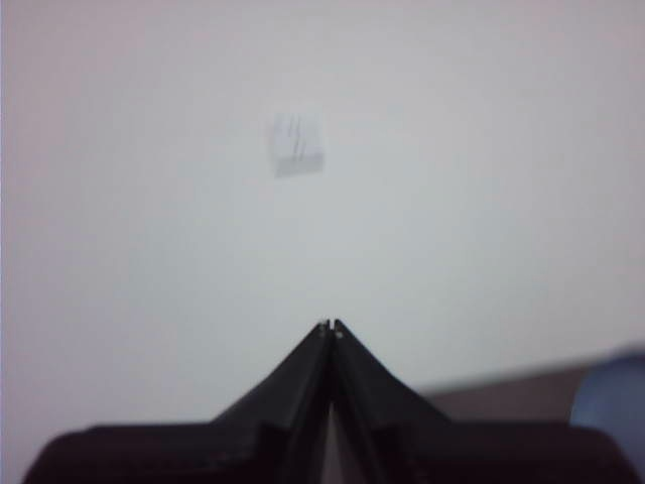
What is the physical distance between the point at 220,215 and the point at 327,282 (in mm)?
213

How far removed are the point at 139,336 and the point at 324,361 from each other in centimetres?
71.5

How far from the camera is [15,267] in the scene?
0.722m

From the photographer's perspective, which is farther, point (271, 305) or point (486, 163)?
point (486, 163)

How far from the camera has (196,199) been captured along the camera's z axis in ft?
2.463

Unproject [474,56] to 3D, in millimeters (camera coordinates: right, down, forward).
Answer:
(256, -330, 816)

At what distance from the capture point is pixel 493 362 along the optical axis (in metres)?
0.808

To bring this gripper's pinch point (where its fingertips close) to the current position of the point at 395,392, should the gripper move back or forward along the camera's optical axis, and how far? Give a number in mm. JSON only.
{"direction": "back", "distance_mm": 44}

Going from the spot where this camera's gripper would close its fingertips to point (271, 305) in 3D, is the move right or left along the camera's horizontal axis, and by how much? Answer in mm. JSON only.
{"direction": "left", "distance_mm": 98}

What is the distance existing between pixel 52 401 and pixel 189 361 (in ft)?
0.720

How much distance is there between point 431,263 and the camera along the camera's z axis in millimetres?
815

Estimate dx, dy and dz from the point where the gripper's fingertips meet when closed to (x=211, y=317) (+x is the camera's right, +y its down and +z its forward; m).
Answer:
(-0.196, 0.096, 0.624)

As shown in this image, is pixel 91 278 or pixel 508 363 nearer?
pixel 91 278

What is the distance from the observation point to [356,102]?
2.593 ft

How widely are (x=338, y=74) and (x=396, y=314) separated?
0.428 meters

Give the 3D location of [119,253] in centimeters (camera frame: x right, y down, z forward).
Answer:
(-33.6, 1.7, 73.5)

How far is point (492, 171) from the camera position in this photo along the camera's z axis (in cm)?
82.3

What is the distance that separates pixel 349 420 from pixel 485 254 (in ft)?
2.553

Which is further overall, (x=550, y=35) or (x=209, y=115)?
(x=550, y=35)

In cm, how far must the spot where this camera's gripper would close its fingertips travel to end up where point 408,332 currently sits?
70.4

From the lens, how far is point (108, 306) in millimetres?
735

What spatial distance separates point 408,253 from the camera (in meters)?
0.809

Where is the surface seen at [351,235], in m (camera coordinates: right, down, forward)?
(0.037, -0.013, 0.794)

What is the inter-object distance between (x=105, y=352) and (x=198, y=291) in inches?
6.75

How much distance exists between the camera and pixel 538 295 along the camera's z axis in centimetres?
82.2
